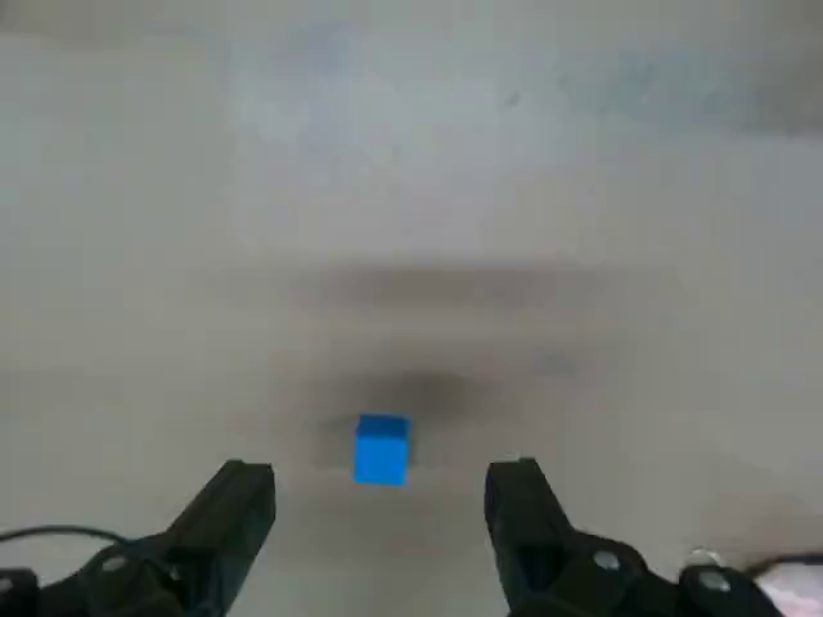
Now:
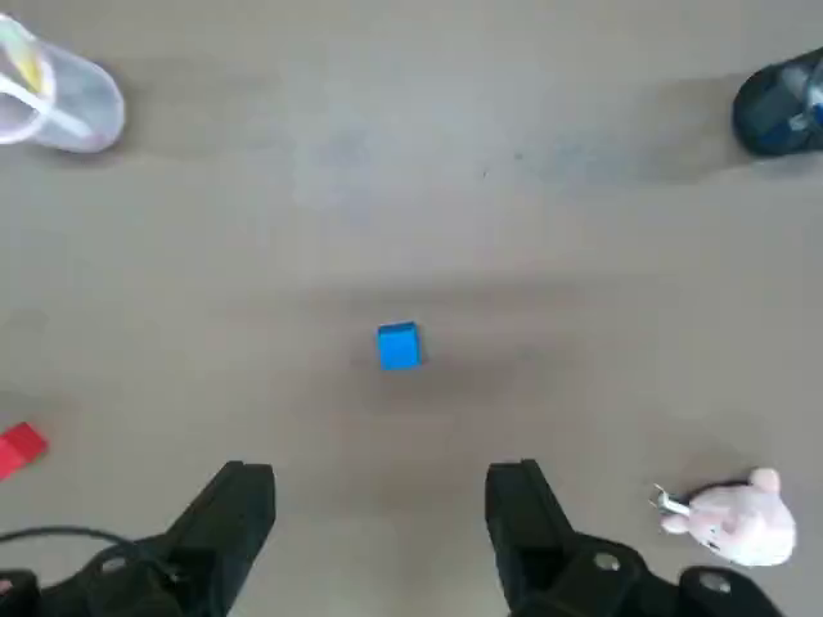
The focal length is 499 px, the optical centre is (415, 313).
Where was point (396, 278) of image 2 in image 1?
[366, 249]
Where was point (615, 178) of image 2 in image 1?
[690, 123]
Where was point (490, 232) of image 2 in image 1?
[505, 191]
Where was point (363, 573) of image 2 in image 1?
out of view
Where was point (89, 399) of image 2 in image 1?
out of view
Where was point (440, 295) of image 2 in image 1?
[427, 277]
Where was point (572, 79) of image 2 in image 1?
out of view
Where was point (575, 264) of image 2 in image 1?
[622, 245]
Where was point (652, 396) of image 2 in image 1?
[711, 436]
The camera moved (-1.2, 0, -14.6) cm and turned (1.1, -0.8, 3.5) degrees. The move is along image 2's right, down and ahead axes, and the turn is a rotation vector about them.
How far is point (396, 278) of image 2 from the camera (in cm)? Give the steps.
Same point in image 1: (366, 249)
Lens distortion: small
Without the rotation = (366, 249) rotated by (-1.1, 0.8, -3.5) degrees = (370, 262)
Shift in x = 370 - 396 = -26 px
Pixels from centre = 370 - 415 = -45 px
Depth = (focal length · move right - pixels from centre · move ahead) / shift = (499 · (-1.2) - (-45) · (-14.6)) / (-26) = (-598.8 - 657) / (-26) = -1255.8 / (-26) = 48.3 cm
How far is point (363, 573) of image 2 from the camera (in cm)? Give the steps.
Same point in image 1: out of view, so can't triangulate
Depth ≈ 55.4 cm
